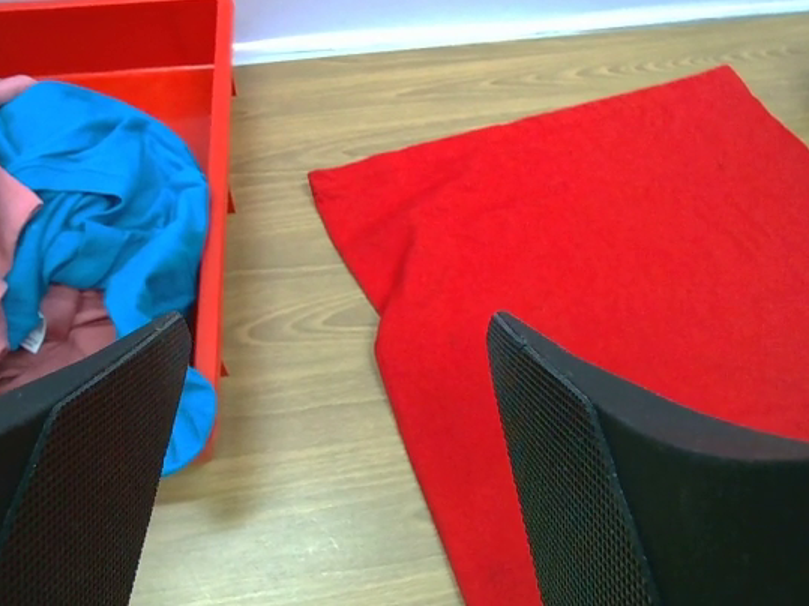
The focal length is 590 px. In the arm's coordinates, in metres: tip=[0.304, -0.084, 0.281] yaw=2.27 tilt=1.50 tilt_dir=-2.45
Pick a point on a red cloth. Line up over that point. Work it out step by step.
Red cloth: pixel (653, 224)
Going straight down, the gripper lands at: (348, 534)
Offset right in the picture ≈ 0.255 m
Offset up in the picture ≈ 0.235 m
Picture right, in the arm's axes = (cos(yaw), sin(yaw)) = (cos(2.27), sin(2.27)) = (-0.644, 0.765)
Picture up, in the arm's axes = (-sin(yaw), cos(yaw)) = (-0.765, -0.644)
Move = offset right · picture right + offset up · picture up = 0.255 · (-0.644, 0.765) + 0.235 · (-0.765, -0.644) = (-0.344, 0.044) m
New position = tip + move = (0.304, -0.084) + (-0.344, 0.044) = (-0.040, -0.040) m
Distance to move = √((-0.344)² + 0.044²) = 0.347 m
Lined up already (within 0.02 m)? 0.347 ≥ 0.02, so no
